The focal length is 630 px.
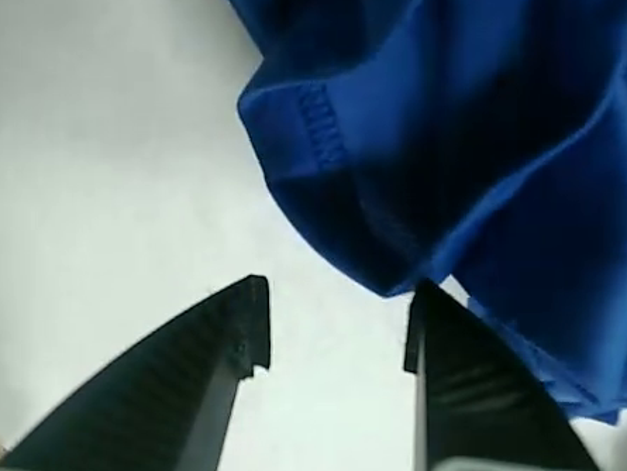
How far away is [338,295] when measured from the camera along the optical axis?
0.165m

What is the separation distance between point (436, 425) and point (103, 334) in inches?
4.74

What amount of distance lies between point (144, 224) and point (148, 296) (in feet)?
0.075

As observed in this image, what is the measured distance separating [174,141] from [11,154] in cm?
4.1

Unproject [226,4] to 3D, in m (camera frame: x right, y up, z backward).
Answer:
(-0.018, 0.048, -0.129)

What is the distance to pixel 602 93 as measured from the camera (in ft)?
0.359

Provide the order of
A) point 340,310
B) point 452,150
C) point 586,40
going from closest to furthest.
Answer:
point 586,40, point 452,150, point 340,310

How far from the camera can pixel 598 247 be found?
0.394ft

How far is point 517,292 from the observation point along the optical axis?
131 millimetres

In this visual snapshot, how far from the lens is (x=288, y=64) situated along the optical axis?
111mm

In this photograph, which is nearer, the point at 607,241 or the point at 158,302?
the point at 607,241

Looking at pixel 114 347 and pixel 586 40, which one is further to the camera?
pixel 114 347

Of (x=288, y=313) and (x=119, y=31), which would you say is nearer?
(x=119, y=31)

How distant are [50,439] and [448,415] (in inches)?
2.14

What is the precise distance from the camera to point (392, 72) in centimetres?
12.6

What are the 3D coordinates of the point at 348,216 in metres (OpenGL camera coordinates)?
(0.008, 0.004, -0.140)

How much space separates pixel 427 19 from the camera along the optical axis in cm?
12.0

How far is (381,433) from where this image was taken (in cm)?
19.0

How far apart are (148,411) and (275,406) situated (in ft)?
0.329

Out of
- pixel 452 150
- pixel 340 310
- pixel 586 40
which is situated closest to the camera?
pixel 586 40

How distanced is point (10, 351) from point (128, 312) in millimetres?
43

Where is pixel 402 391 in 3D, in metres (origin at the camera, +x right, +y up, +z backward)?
(0.025, -0.043, -0.180)

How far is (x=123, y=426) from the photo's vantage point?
3.52 inches
